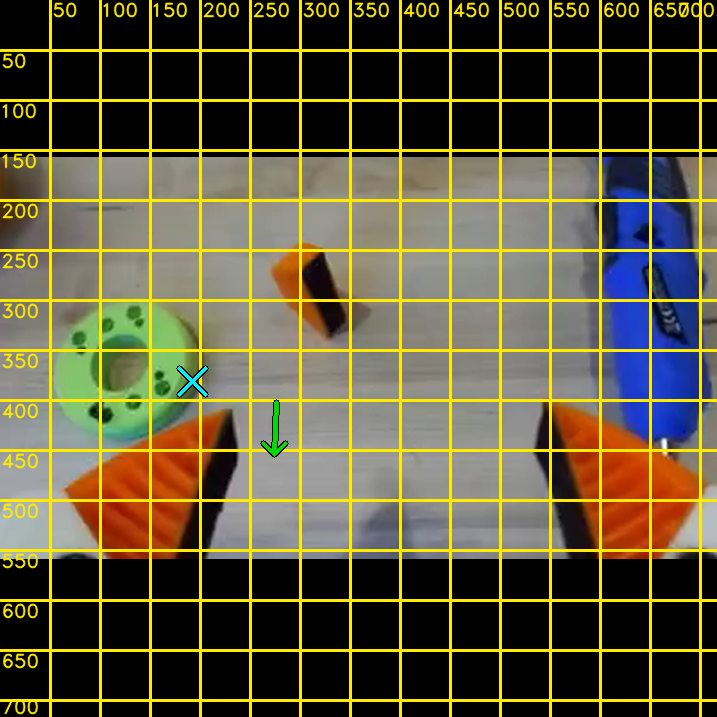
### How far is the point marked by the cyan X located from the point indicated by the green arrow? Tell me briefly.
7.1 cm

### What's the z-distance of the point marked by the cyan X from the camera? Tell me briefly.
It's 41.4 cm away.

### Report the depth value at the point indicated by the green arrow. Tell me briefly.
Maybe 39.9 cm.

